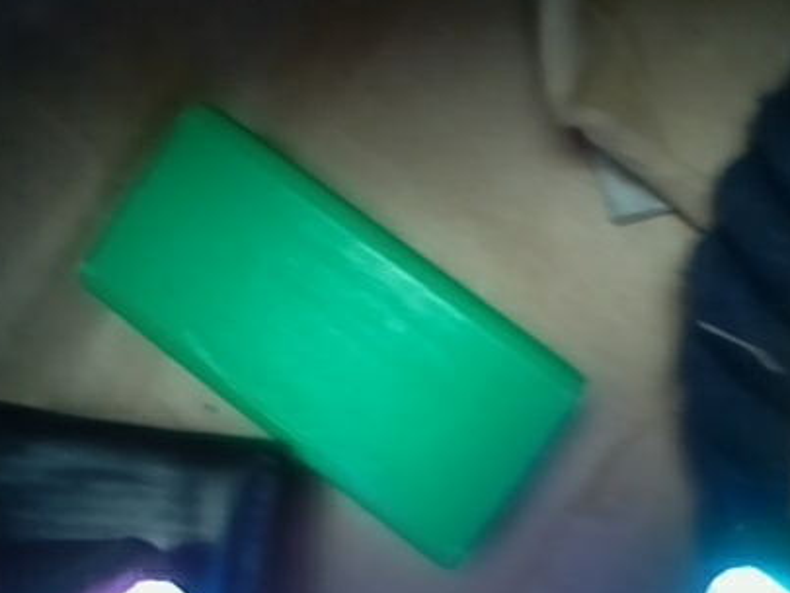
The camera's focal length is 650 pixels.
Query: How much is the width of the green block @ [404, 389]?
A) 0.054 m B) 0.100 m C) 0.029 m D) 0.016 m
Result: C) 0.029 m
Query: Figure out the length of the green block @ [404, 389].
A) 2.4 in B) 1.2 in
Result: A) 2.4 in
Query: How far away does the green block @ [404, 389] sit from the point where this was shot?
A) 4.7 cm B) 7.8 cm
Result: B) 7.8 cm
